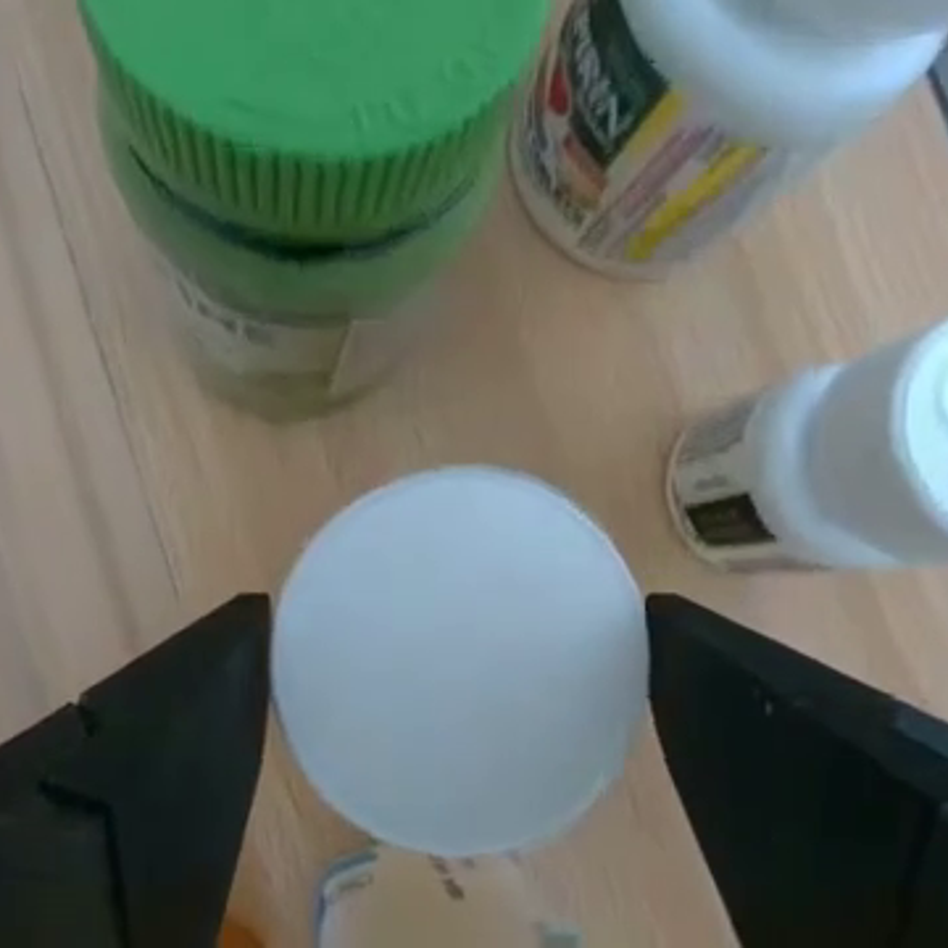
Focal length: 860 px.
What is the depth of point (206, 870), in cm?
7.9
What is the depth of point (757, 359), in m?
0.180
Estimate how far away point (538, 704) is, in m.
0.100
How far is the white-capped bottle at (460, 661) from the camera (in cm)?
9.9
